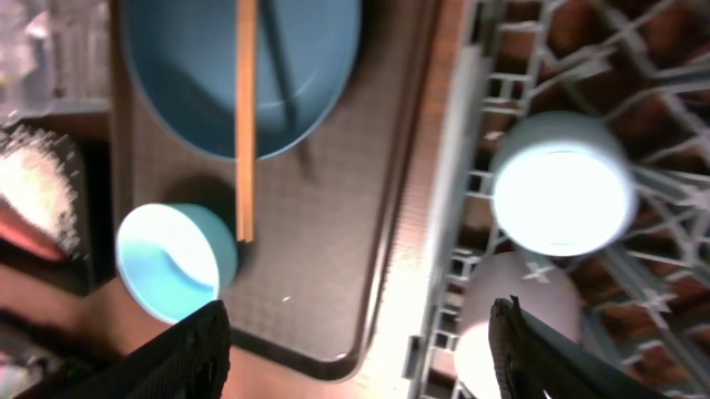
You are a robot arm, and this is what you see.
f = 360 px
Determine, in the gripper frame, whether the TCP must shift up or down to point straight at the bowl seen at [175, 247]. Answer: down
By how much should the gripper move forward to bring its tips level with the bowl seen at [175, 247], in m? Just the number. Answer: 0.256
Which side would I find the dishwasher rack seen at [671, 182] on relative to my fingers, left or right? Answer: right
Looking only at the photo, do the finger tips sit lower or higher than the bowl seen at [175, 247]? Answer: lower
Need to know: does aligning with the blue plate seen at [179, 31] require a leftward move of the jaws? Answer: yes
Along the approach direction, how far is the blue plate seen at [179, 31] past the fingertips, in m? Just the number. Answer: 0.271
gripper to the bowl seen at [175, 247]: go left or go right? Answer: left
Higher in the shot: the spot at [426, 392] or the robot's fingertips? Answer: the robot's fingertips
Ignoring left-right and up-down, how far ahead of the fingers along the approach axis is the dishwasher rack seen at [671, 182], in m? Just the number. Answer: 0.128
